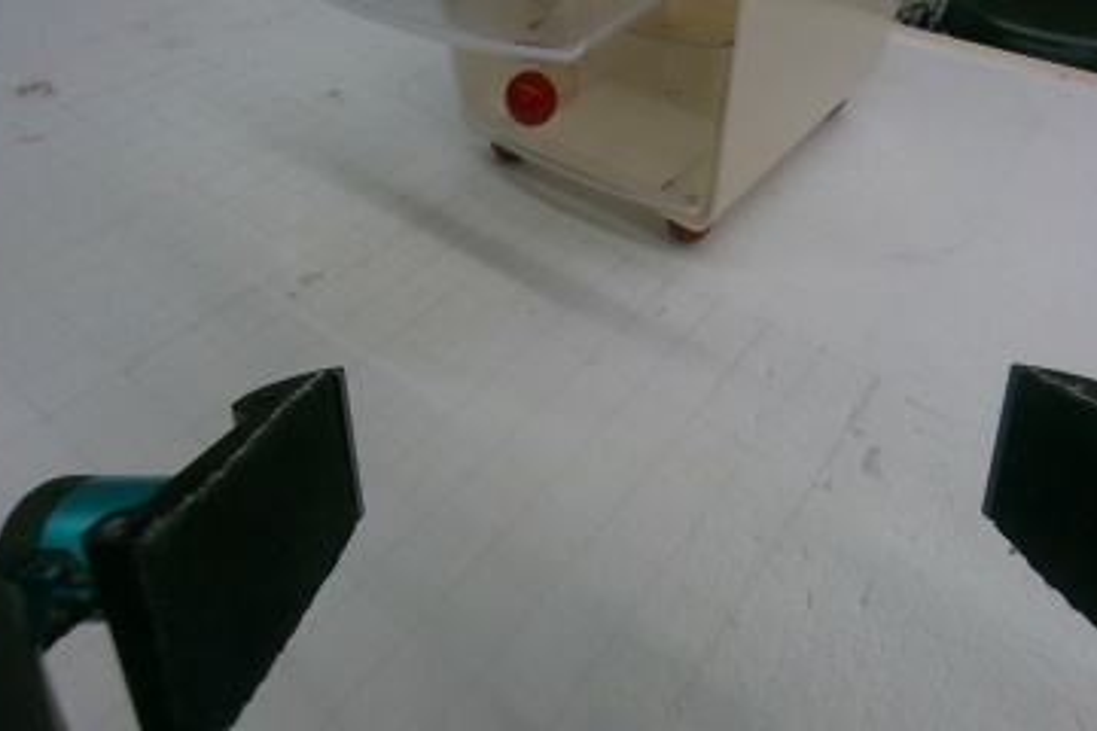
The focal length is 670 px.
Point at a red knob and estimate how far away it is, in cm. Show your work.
Location: (531, 89)
Edge pixels: (507, 98), (556, 98)
Size in pixels = 556 - 507 = 49 px
True size: about 1.6 cm
Depth = focal length * true size / size in pixels = 670 * 1.6 / 49 = 21.9 cm
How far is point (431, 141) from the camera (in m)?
0.30
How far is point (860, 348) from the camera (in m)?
0.22
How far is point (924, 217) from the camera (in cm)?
26.3
